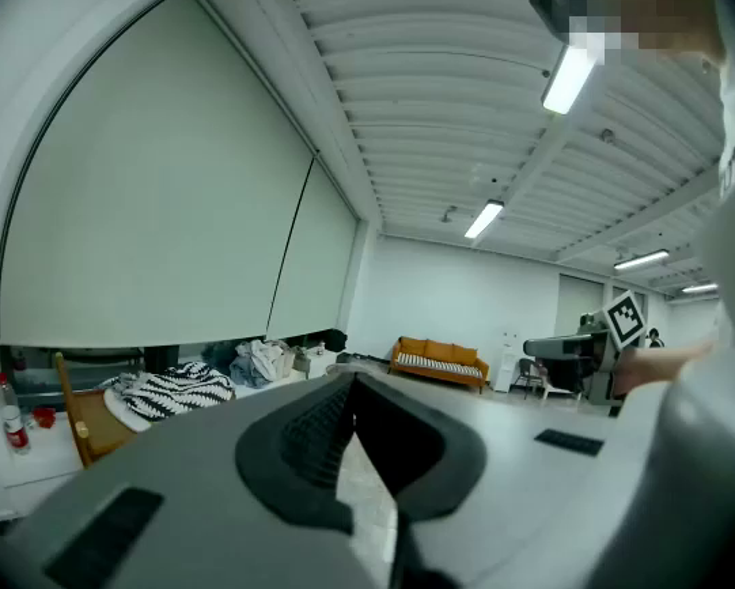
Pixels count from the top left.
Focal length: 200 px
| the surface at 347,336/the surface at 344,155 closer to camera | the surface at 344,155 |
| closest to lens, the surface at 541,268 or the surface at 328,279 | the surface at 328,279 |
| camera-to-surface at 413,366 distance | 3.5m |
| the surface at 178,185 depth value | 0.7m |
